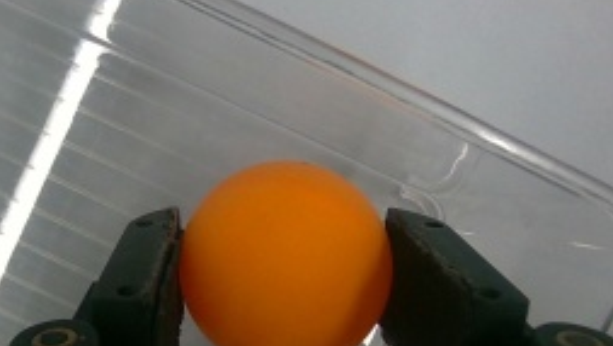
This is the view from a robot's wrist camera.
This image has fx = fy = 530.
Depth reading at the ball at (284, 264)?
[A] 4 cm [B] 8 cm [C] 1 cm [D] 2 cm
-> B
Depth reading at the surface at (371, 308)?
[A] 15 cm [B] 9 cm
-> B
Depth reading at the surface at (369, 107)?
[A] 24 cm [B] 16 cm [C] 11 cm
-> B
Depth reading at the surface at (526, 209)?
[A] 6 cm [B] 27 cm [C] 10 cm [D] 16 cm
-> D
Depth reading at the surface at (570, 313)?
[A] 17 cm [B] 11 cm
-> A
